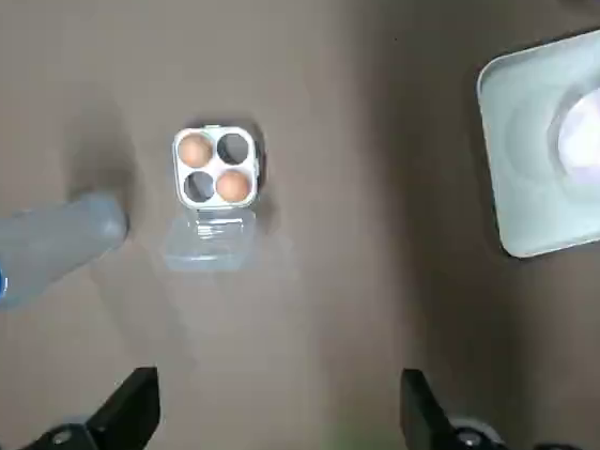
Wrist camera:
Q: How far is the surface at (405, 351) from where the picture was taken, in inches? Use a full sentence.
A: The surface at (405, 351) is at a depth of 23.9 inches.
Q: What's the distance from my viewpoint to the surface at (107, 188), in inches? Use a full sentence.
A: Relative to the camera, the surface at (107, 188) sits at a depth of 22.6 inches.
Q: Tell me how far into the scene the surface at (87, 295) sits, measured from the camera. I need it in inches. Use a full sentence.
A: The range from the camera to the surface at (87, 295) is 23.7 inches.
Q: how far away is the surface at (267, 208) from the camera in this shot
I need it in inches. Use a full sentence.
A: Seen from the camera, the surface at (267, 208) lies at a depth of 22.6 inches.
